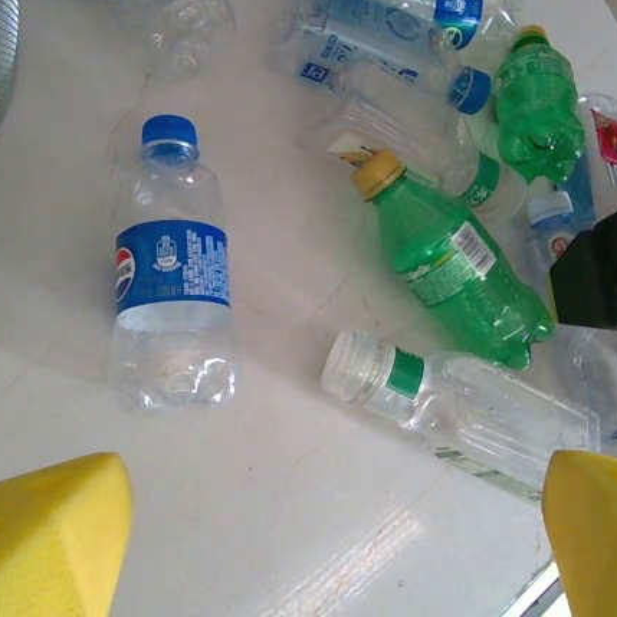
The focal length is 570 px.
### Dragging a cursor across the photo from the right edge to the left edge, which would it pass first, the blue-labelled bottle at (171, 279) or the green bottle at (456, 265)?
the green bottle

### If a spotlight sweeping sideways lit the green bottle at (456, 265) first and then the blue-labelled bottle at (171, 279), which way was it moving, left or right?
left

